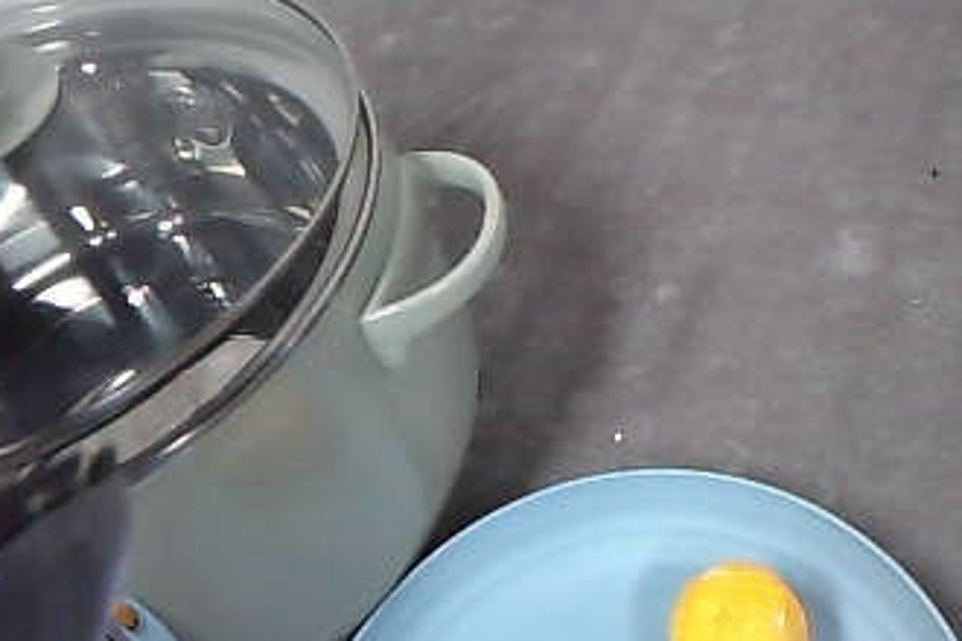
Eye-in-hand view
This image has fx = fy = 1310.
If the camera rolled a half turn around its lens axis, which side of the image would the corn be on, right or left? left
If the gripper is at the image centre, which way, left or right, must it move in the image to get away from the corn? left
